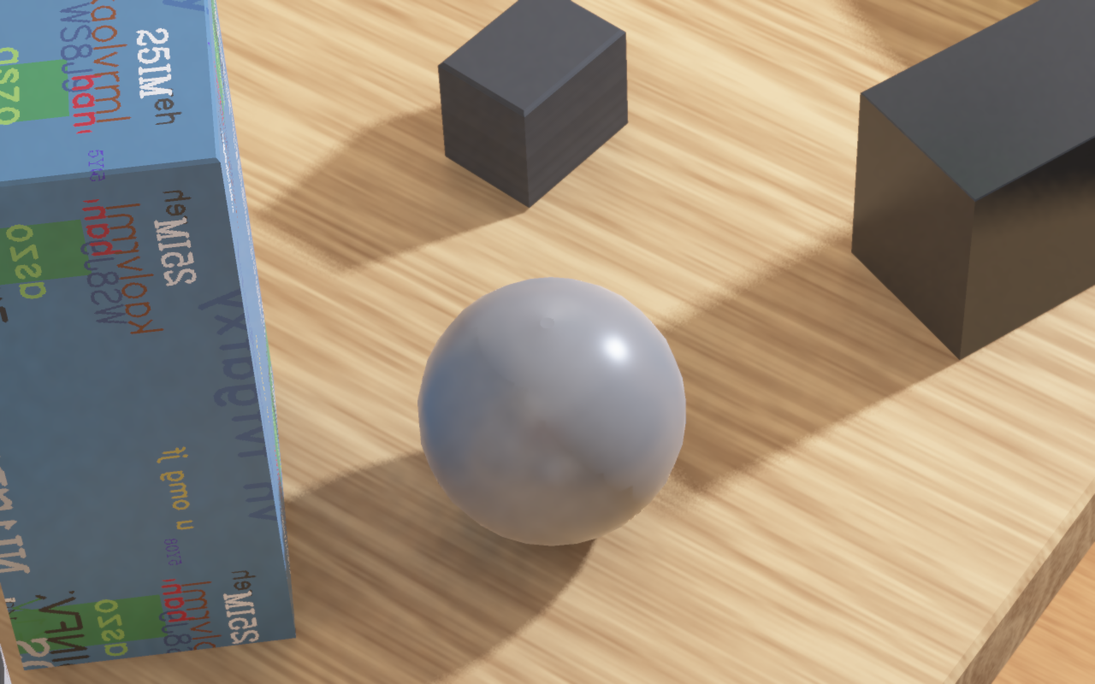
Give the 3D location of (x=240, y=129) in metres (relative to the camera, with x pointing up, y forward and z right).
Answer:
(0.060, 0.921, -0.087)

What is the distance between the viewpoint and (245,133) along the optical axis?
919 mm

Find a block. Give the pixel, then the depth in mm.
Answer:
[534, 96], 872 mm

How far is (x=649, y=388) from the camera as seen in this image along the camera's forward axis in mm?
783

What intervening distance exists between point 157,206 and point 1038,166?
24.6 cm

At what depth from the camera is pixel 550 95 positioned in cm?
87.3

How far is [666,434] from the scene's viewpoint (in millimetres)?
789

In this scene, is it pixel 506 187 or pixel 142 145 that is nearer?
pixel 142 145

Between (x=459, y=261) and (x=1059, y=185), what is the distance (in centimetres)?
16.6

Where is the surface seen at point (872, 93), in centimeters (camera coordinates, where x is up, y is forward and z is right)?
(6.4, 83.5, 8.4)

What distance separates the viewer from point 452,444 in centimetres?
78.4

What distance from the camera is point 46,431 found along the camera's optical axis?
73.3 cm

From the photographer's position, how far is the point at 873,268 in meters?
0.88

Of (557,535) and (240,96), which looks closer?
(557,535)

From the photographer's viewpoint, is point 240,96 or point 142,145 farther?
point 240,96

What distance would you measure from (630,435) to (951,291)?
0.11 meters

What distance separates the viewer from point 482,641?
0.80 meters

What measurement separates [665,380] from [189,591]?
126 mm
